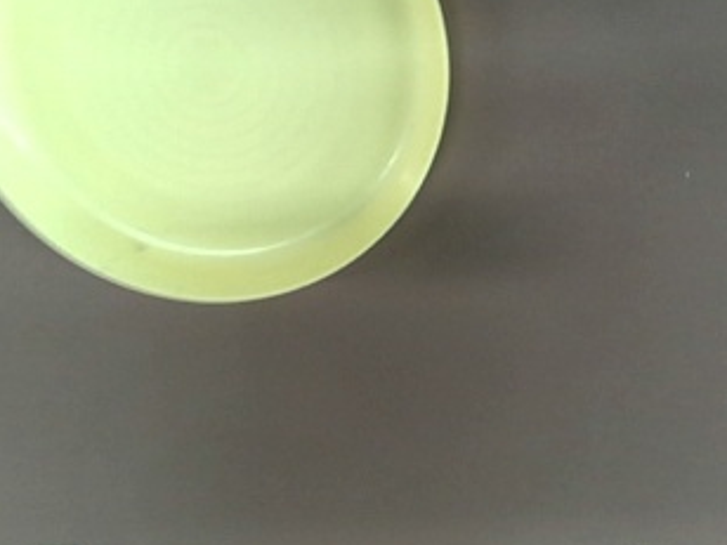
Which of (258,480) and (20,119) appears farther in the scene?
(258,480)

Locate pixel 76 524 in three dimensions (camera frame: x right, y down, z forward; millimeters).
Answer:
(-136, 120, 447)

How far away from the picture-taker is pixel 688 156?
0.354 meters

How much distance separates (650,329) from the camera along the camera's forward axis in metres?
0.386

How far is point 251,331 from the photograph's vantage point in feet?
1.309

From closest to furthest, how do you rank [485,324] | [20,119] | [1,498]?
[20,119]
[485,324]
[1,498]

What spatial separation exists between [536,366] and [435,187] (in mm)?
93

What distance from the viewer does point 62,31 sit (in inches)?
13.70

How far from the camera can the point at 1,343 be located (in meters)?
0.409

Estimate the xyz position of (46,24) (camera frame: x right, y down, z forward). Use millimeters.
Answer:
(-119, -93, 347)

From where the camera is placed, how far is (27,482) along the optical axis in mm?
439

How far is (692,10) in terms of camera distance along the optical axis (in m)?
0.331

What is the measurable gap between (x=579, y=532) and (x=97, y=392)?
9.11 inches

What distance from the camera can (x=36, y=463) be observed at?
17.08 inches

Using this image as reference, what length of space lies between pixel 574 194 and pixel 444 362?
0.093 meters

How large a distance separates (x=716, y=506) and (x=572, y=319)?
0.398 feet

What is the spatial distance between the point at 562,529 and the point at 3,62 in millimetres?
317

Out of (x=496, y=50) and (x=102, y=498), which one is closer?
(x=496, y=50)

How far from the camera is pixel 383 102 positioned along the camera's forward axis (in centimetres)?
35.1

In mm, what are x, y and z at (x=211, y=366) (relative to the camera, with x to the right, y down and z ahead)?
(-66, 41, 407)

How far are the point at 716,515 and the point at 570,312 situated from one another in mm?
130

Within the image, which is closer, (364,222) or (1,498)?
(364,222)

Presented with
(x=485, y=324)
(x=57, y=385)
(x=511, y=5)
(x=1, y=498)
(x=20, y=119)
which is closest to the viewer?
(x=511, y=5)
